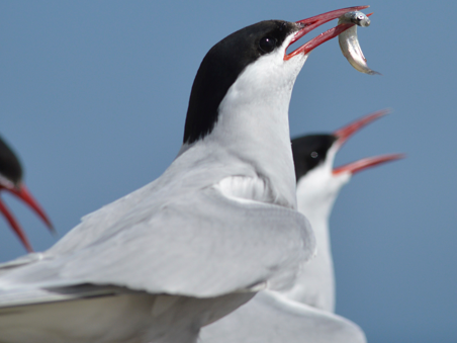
Which of these two is further from the camera: the point at (224,132), the point at (211,235)? Tell me briefly. Answer: the point at (224,132)
Which is nearer to us in this shot, the point at (155,235) or the point at (253,87)? Tell me briefly. Answer: The point at (155,235), it seems.
What is the distance between the camera and the silver fish? Tell me briefly. Answer: Around 411 mm.
